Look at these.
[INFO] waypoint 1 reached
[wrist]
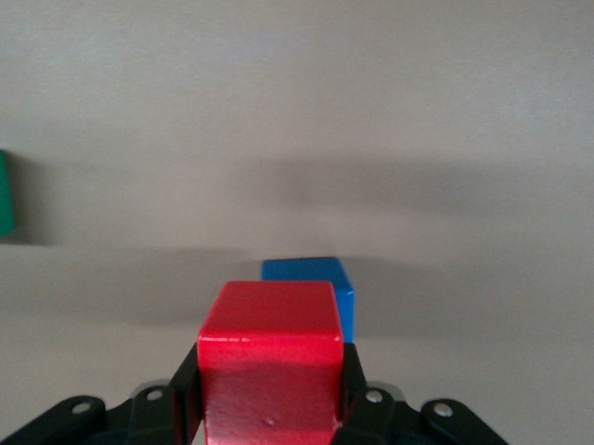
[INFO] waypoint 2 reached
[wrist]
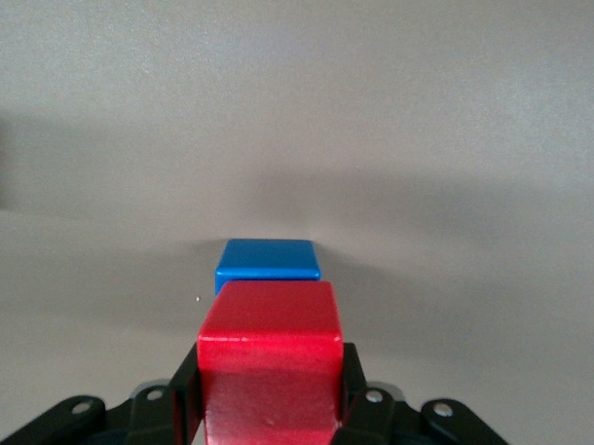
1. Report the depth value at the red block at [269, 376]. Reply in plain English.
From the lens, the red block at [269, 376] is about 13.1 centimeters away.
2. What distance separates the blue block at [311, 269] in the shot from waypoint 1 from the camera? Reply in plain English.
Seen from the camera, the blue block at [311, 269] in the shot from waypoint 1 lies at a depth of 22.7 centimeters.
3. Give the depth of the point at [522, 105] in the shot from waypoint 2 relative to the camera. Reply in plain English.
The camera is separated from the point at [522, 105] in the shot from waypoint 2 by 20.6 centimeters.
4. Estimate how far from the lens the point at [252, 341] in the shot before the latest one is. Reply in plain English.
From where the picture was taken, the point at [252, 341] in the shot before the latest one is about 13.0 centimeters away.
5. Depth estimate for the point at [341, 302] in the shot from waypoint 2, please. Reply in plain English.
The point at [341, 302] in the shot from waypoint 2 sits 23.4 centimeters from the camera.
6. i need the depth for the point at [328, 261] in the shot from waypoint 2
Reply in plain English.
The point at [328, 261] in the shot from waypoint 2 lies at roughly 22.7 centimeters from the camera.
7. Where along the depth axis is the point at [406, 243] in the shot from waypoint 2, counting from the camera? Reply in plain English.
The picture puts the point at [406, 243] in the shot from waypoint 2 at a depth of 22.5 centimeters.
